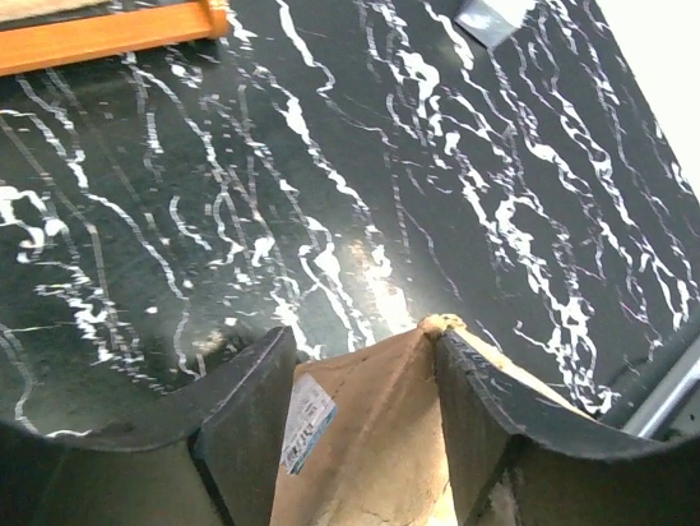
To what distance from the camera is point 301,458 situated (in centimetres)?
15.3

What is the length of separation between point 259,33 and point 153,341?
232mm

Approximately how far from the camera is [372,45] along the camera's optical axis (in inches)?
16.05

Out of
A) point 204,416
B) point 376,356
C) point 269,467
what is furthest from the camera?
point 376,356

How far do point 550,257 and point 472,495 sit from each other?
1.276 feet

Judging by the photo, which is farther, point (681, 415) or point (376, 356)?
point (681, 415)

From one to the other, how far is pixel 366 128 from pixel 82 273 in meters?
0.226

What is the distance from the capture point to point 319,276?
35.9 centimetres

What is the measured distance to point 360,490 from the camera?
0.133 meters

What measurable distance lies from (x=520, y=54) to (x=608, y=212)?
0.177 metres

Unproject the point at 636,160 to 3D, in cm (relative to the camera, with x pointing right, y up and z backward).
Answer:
(30.4, 10.9, -51.5)

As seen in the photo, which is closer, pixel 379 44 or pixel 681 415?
pixel 379 44

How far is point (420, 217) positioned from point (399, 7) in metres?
0.183

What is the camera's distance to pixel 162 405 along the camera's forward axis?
0.293ft

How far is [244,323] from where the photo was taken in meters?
0.333

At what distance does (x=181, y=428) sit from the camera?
7.5 centimetres

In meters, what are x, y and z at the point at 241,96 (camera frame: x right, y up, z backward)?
(-0.077, 0.118, -0.358)

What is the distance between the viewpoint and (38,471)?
41mm

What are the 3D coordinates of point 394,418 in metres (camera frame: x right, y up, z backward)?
(0.013, -0.044, -0.139)

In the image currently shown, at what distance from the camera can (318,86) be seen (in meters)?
0.383

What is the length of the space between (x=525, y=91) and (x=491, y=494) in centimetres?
45.7

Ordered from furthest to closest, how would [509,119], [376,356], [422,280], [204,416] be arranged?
[509,119] → [422,280] → [376,356] → [204,416]
